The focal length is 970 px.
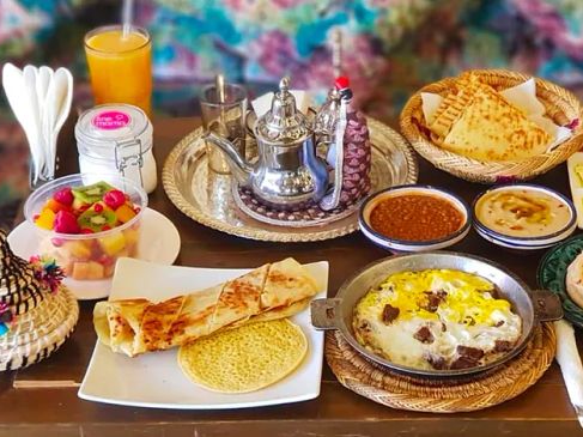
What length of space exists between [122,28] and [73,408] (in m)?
0.90

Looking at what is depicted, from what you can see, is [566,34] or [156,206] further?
[566,34]

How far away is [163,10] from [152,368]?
4.24 feet

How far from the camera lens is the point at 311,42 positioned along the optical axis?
2.43 meters

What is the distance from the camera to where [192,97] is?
8.18 feet

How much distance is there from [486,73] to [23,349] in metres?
1.10

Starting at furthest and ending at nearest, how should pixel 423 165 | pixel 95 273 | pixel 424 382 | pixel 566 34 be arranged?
pixel 566 34, pixel 423 165, pixel 95 273, pixel 424 382

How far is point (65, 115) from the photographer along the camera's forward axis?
178cm

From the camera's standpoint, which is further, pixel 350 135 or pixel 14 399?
pixel 350 135

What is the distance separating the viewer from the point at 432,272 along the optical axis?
56.9 inches

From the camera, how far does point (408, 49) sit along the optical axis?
8.00 ft

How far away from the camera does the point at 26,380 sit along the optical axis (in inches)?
53.3

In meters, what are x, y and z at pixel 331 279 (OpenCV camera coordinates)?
(0.06, 0.10, 1.53)

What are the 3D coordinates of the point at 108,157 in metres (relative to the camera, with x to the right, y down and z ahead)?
(-0.31, -0.10, 1.68)

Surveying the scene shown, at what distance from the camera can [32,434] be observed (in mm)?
1294

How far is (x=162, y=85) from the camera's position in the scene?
2503mm

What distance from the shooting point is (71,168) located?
184cm

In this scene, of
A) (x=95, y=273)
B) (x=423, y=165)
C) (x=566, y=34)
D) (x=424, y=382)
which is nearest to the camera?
(x=424, y=382)

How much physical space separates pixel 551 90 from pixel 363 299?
746mm

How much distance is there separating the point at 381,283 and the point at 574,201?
0.46 meters

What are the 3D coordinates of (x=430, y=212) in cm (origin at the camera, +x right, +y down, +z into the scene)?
(23, -1, 161)

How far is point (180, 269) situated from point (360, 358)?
0.35 metres

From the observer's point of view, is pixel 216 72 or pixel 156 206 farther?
pixel 216 72
